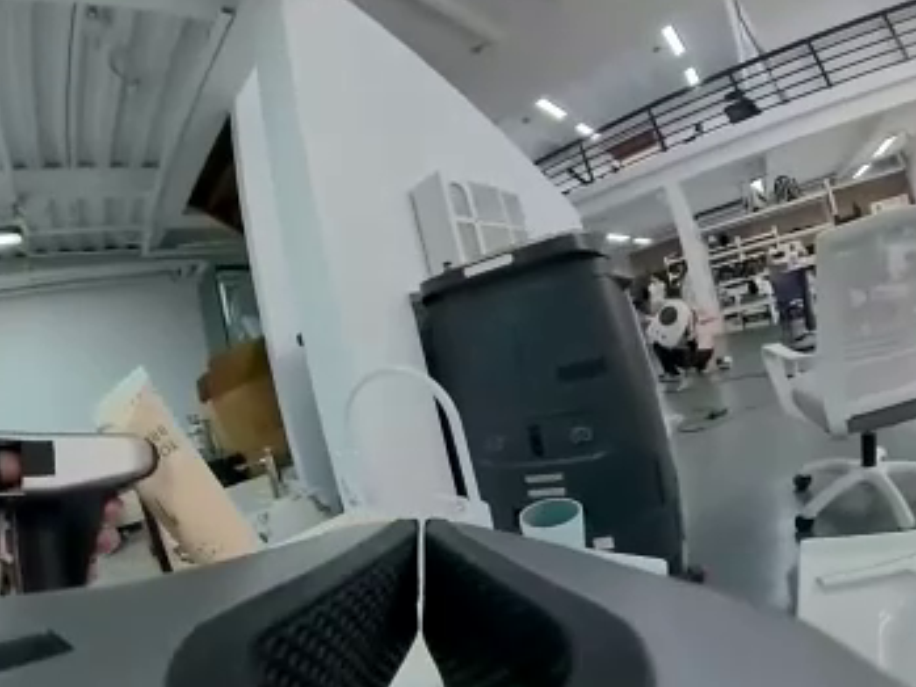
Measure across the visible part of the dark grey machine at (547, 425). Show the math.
Actual span: about 50.0 cm
Endpoints: (470, 451), (654, 391)
Span in the image = sqrt((654 - 470)^2 + (451 - 391)^2) = 194 px
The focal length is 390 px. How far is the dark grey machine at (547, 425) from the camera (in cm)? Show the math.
Distance from the camera = focal length * actual span / span in the image = 390 * 50.0 / 194 = 100.5 cm
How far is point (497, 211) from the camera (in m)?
2.65
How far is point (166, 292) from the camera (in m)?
3.61
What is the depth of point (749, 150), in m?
3.94
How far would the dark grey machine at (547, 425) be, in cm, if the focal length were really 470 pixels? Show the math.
Distance from the camera = focal length * actual span / span in the image = 470 * 50.0 / 194 = 121.1 cm
